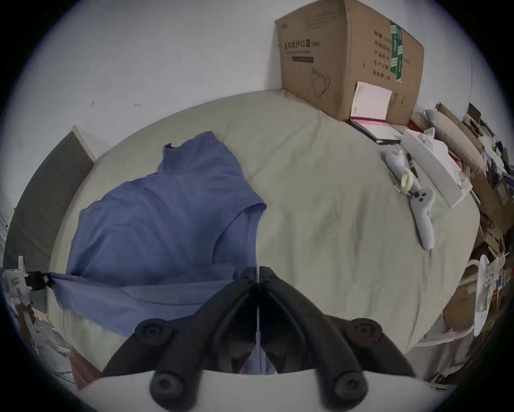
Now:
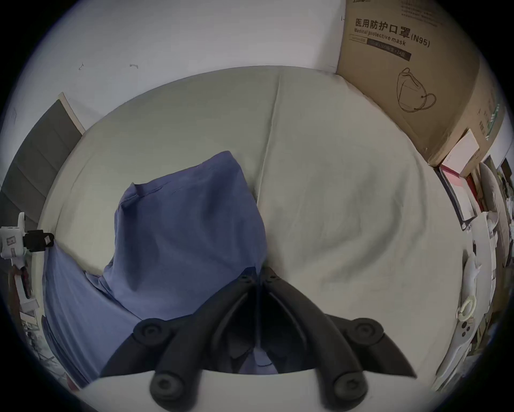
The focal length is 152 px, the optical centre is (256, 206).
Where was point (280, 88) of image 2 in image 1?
[236, 109]
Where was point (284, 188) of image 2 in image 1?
[232, 142]
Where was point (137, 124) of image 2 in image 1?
[155, 141]
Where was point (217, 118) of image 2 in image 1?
[204, 129]
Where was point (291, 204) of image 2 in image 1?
[234, 145]
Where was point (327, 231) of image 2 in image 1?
[248, 148]
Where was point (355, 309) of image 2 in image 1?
[262, 166]
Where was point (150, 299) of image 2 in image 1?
[179, 182]
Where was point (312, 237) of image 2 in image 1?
[242, 151]
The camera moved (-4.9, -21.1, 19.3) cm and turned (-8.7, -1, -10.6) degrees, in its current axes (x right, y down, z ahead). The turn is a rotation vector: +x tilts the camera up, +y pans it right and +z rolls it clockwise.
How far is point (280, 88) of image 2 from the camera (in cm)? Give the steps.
Same point in image 1: (236, 109)
Lens distortion: too large to triangulate
Estimated depth ≈ 29.1 cm
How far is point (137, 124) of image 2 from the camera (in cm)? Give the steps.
Same point in image 1: (155, 141)
Lens distortion: too large to triangulate
Estimated depth ≈ 26.2 cm
